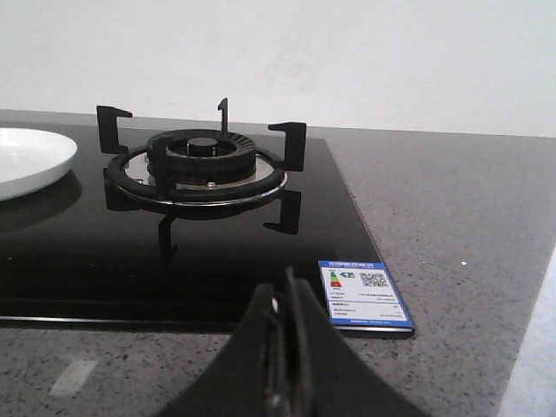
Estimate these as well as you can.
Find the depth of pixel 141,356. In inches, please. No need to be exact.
About 9 inches

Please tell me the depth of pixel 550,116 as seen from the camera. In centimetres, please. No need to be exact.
About 71 centimetres

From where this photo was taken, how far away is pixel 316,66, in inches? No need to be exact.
About 26 inches

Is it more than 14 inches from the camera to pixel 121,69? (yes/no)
Yes

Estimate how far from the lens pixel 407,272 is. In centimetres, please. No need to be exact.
About 31 centimetres

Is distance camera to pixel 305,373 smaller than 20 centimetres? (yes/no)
Yes

